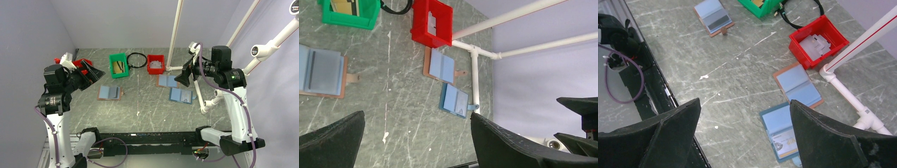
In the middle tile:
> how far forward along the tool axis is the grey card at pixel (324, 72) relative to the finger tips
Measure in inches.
8.6 inches or so.
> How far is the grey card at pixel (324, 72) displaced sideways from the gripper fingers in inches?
8.8 inches to the left or so.
